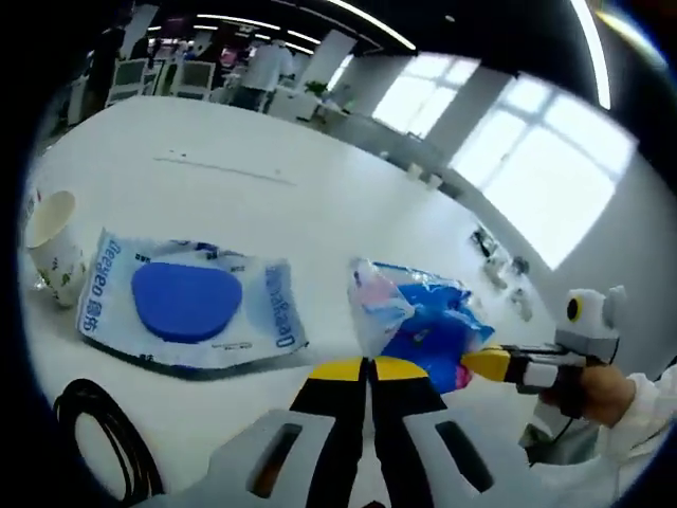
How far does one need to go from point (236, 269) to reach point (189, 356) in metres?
0.100

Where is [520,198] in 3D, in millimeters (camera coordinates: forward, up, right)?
(1775, 624, 1613)

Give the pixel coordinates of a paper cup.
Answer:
(53,243)

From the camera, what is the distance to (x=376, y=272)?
15.4cm

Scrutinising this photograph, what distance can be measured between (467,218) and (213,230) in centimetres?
132.6

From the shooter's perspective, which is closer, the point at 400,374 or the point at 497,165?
the point at 400,374

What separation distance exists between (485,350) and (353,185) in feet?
1.608

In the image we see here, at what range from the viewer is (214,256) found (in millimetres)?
191

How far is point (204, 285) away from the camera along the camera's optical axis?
162mm

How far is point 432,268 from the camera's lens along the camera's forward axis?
45.0 cm

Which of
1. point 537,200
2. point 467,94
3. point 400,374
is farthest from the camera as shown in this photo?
point 467,94

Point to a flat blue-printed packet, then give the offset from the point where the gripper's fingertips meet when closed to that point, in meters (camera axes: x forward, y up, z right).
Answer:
(185, 302), offset (0.016, 0.016, -0.141)

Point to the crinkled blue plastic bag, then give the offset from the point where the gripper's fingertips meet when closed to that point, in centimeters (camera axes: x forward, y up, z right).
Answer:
[423, 323], offset (2.4, 0.7, 4.6)

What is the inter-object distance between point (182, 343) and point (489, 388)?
15.75 inches

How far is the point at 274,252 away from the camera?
0.832 feet

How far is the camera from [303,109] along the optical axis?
7.924ft

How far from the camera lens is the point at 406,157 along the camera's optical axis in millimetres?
2093

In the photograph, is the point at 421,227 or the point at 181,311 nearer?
the point at 181,311

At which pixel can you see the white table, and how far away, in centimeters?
[266,201], 31.4 centimeters

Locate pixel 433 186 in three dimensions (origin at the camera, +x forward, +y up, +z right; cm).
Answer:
(121.5, 43.0, 42.4)

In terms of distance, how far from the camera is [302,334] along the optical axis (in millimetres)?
166
